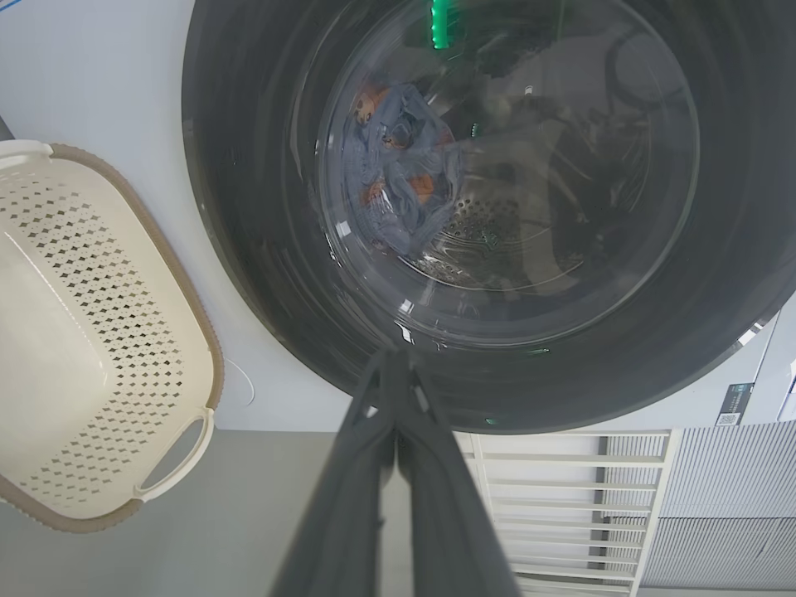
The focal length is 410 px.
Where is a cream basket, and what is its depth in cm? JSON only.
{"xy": [50, 359], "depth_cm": 40.4}
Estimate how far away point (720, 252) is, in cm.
29.3
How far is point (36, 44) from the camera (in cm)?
31.0
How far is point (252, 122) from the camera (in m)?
0.28
